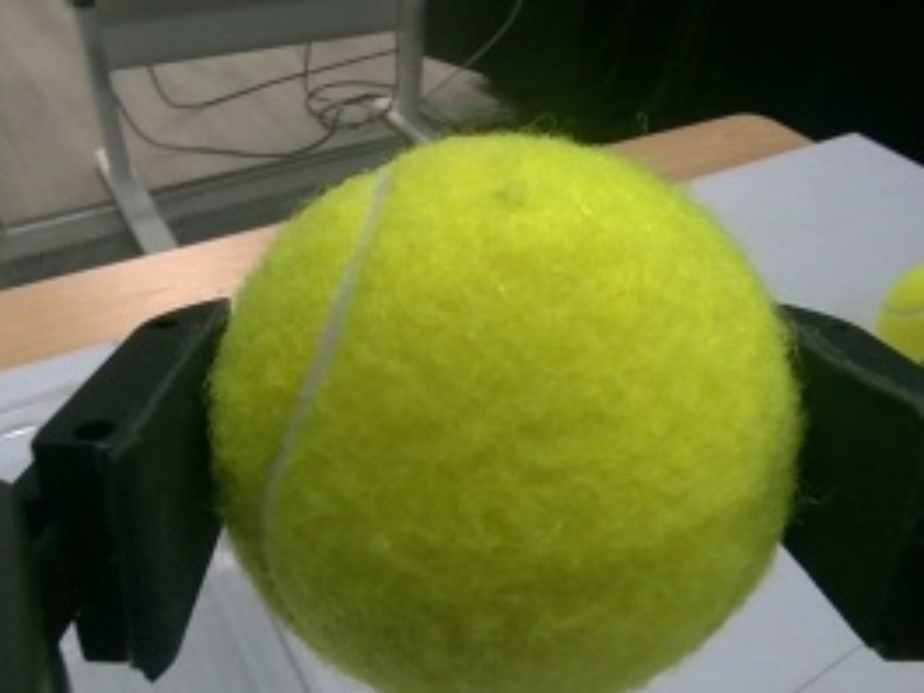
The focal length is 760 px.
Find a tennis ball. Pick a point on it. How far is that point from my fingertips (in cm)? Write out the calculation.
Where the fingertips would meet: at (474, 387), depth ≈ 10.8 cm
Tennis ball: at (505, 414), depth ≈ 7.6 cm
Ahead = object depth - fingertip depth = 7.6 - 10.8 = -3.2 cm
Right of the fingertips ≈ 0.2 cm
Down from the fingertips ≈ 0.4 cm
Total distance = √(ahead² + right² + down²) = √((-3.2)² + 0.2² + 0.4²) = 3.2 cm
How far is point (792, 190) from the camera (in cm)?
54.7
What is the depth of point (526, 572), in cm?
7.8
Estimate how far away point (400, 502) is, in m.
0.079
